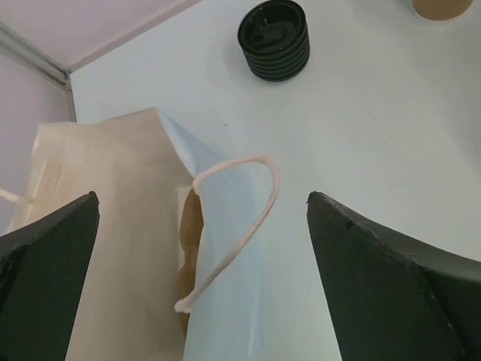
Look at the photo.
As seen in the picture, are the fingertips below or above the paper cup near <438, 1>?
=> below
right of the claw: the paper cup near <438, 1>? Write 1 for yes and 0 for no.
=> 1
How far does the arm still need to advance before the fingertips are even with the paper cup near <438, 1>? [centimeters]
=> 31.7 centimeters
